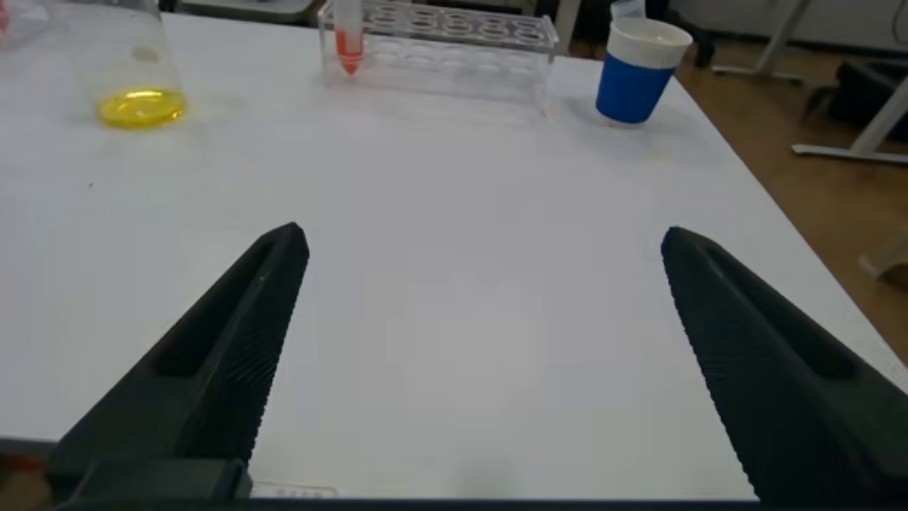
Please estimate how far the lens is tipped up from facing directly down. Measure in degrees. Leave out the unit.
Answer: 46
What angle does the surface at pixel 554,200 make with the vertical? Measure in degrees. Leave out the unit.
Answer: 90
